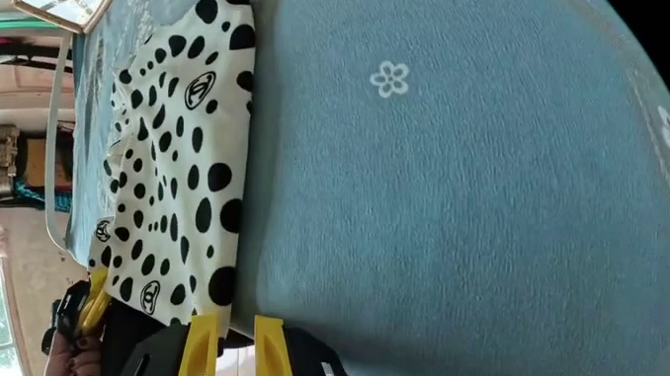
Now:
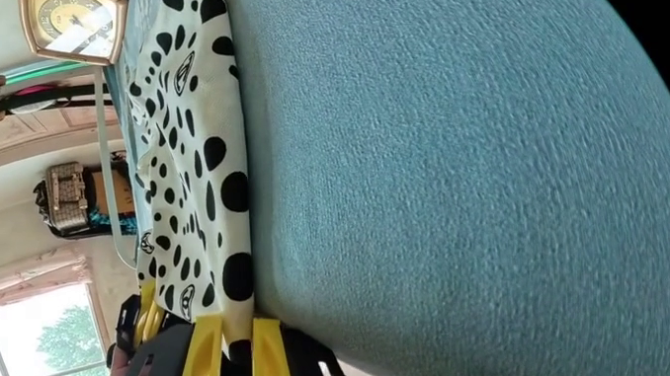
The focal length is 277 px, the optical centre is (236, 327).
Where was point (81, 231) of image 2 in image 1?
[4, 200]
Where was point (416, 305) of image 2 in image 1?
[371, 330]
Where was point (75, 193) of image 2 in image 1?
[6, 159]
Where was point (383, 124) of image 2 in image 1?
[375, 214]
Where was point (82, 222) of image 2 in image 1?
[7, 190]
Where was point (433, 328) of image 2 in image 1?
[380, 345]
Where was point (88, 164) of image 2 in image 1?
[25, 129]
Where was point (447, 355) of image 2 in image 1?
[387, 362]
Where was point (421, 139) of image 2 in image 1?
[397, 233]
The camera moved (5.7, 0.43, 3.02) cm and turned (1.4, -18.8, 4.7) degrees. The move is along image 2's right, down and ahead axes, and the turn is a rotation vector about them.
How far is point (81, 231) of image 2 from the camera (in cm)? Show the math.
Match in image 1: (4, 200)
Lens distortion: too large to triangulate
Depth ≈ 233.0 cm
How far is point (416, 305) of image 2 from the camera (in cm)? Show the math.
Match in image 1: (371, 330)
Lens distortion: too large to triangulate
Depth ≈ 8.3 cm
